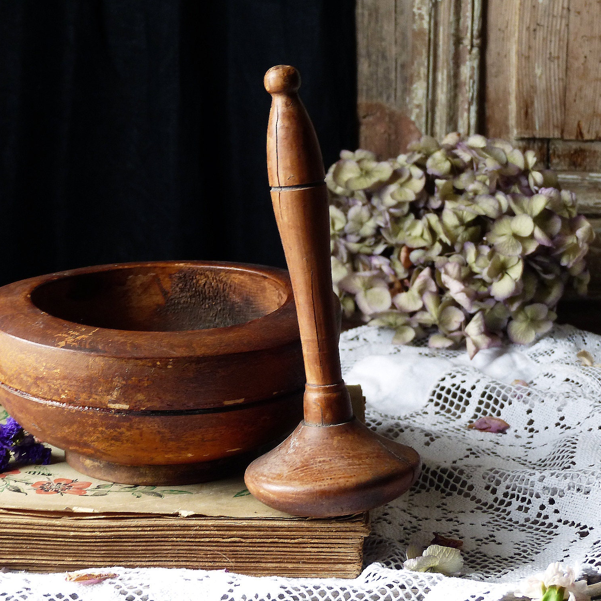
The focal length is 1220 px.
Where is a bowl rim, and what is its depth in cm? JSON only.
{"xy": [136, 342], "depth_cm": 61.7}
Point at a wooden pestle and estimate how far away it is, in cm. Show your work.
Position in the image: (327, 420)
Opposite edges: (283, 65), (340, 513)
Apparent size = √((340 - 283)² + (513 - 65)²) = 452 px
Actual size ≈ 22.5 cm
Distance from the camera = focal length × actual size / apparent size = 1220 × 22.5 / 452 = 60.7 cm
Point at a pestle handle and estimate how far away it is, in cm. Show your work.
Position in the image: (305, 241)
Opposite edges: (279, 65), (331, 424)
Apparent size = √((331 - 279)² + (424 - 65)²) = 363 px
Actual size ≈ 18.0 cm
Distance from the camera = focal length × actual size / apparent size = 1220 × 18.0 / 363 = 60.5 cm
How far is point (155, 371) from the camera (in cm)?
60.7
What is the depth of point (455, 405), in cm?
88.2
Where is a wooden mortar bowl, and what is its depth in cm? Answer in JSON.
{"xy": [149, 364], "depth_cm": 60.6}
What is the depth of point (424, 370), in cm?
91.3
